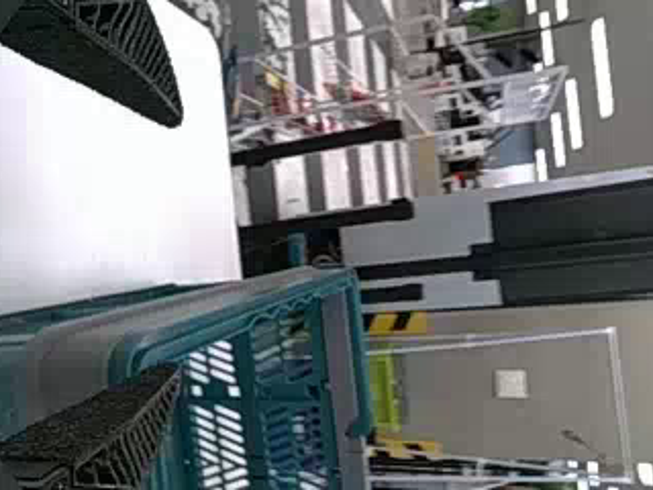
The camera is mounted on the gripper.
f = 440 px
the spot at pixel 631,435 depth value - 180.7 cm
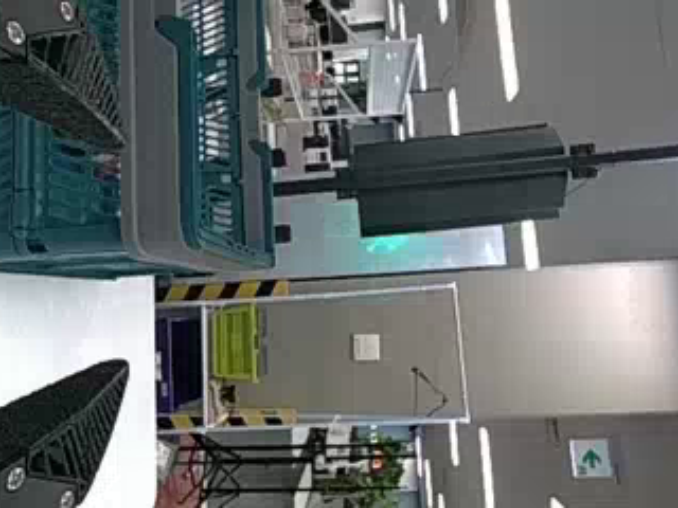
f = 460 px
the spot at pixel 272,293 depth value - 232.3 cm
